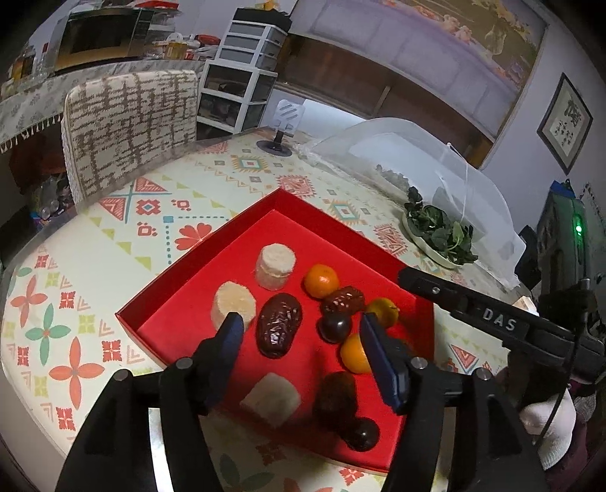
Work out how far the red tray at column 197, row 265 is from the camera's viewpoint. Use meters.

About 0.184 m

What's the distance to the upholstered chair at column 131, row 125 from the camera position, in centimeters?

About 34.0 cm

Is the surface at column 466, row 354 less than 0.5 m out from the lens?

Yes

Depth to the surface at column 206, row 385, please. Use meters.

About 0.062 m

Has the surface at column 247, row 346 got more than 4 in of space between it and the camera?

Yes

